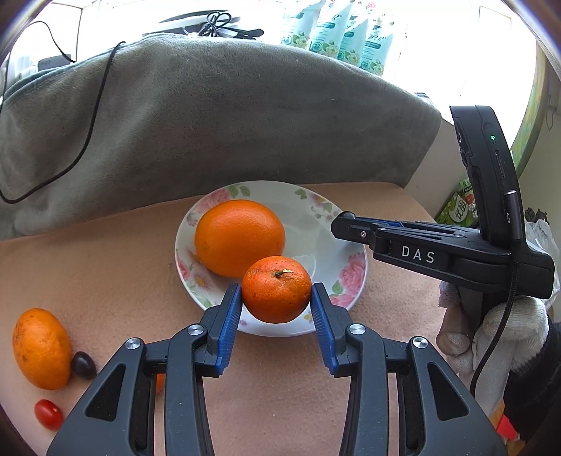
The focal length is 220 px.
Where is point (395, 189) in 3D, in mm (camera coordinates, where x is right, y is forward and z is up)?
(225, 360, 83)

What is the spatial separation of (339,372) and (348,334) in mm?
15

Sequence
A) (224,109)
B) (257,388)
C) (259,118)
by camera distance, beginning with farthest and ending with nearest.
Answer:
(259,118) → (224,109) → (257,388)

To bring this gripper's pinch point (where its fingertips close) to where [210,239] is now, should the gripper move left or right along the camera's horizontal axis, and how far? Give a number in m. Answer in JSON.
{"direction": "left", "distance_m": 0.048}

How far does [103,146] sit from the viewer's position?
139 millimetres

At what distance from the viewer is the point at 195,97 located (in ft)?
0.48

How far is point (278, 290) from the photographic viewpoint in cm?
10.3

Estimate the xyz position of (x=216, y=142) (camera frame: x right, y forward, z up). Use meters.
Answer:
(-0.059, 0.191, 0.088)

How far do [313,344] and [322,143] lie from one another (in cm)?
22.3

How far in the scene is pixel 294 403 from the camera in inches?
4.83

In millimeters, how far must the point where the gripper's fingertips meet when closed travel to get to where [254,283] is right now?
28

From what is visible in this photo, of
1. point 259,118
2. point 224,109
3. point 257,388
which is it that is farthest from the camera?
point 259,118

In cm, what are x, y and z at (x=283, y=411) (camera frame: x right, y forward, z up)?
(0.5, 11.7, -13.0)

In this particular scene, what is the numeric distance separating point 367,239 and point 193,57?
20.8cm

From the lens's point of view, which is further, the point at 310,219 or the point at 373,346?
the point at 310,219

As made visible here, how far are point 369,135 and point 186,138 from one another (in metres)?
0.24

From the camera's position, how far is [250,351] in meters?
0.15

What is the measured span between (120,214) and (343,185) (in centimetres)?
31.2

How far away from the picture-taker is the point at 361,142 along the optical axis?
0.883 ft

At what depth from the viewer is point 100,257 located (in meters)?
0.17

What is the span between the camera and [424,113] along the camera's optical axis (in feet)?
0.83

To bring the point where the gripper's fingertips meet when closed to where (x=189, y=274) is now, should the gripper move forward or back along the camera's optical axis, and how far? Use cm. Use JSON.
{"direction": "forward", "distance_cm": 2.8}

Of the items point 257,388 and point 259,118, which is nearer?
point 257,388

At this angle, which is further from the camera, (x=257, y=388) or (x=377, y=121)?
(x=377, y=121)

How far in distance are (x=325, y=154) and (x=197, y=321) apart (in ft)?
0.80

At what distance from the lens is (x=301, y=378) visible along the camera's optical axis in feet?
0.45

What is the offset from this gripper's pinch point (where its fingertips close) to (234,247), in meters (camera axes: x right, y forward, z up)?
(-0.031, 0.024, 0.025)
